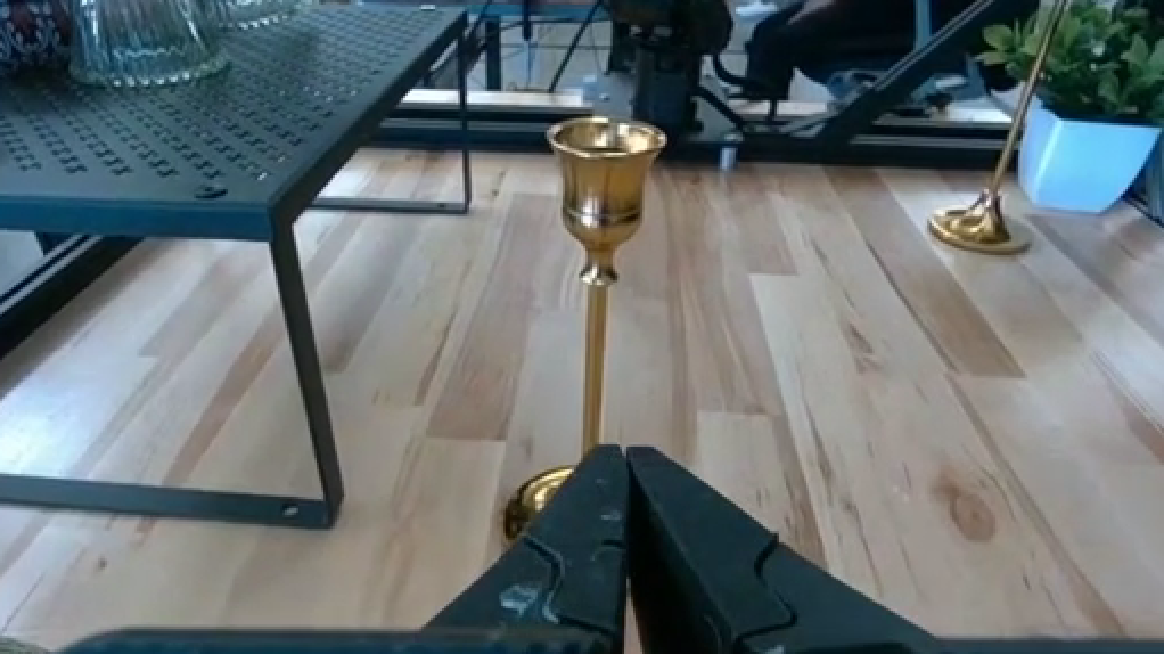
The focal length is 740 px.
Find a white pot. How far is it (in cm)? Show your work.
Pixel: (1083, 156)
Edges: (1074, 209), (1093, 125)
Size in the image = √((1093 − 1074)² + (209 − 125)²) = 86 px
True size ≈ 6.4 cm
Distance from the camera = focal length × true size / size in the image = 740 × 6.4 / 86 = 55.1 cm
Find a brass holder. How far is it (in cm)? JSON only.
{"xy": [607, 151], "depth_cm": 21.1}
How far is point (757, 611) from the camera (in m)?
0.061
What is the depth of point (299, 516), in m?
0.298
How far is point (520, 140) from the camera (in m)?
0.650
